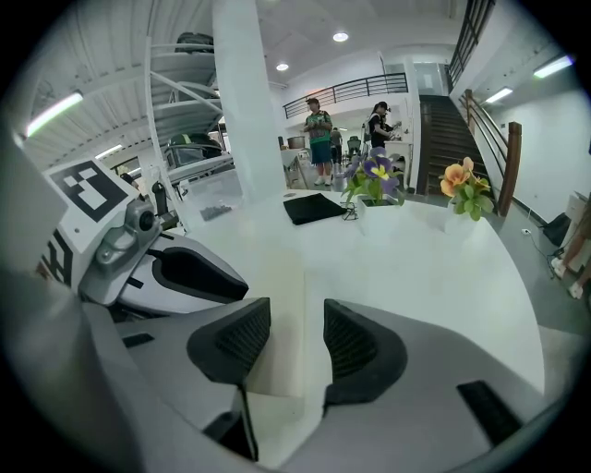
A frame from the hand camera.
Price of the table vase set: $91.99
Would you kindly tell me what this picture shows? A gripper's jaws are held over a white table with two small vases of flowers and a flat black item, in a large room with people and a staircase in the background.
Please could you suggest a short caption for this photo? Gripper at a white table with flowers
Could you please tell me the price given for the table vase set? $91.99
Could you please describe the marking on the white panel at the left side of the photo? It has a black and white square pattern, like a printed visual marker.
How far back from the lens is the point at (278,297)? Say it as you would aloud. Seven inches
